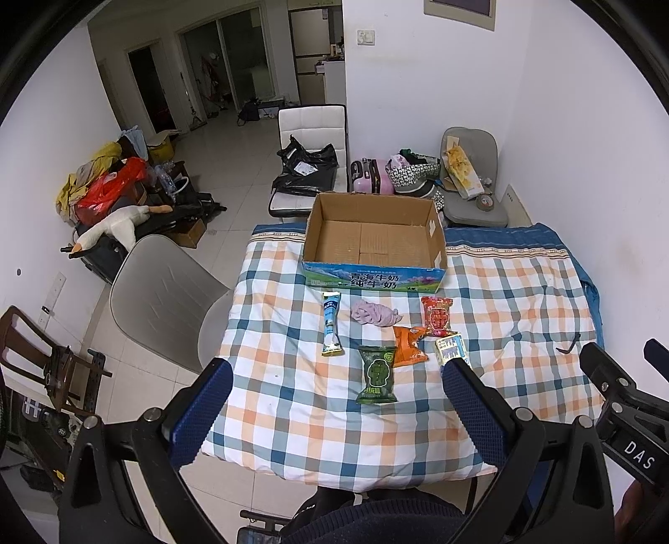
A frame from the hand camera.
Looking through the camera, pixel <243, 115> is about 3.10 metres away.
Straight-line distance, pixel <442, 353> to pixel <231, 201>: 2.11 metres.
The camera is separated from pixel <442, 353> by 0.50 metres.
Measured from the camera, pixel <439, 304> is 0.59 metres away.
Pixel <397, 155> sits 1.29 metres from the camera.
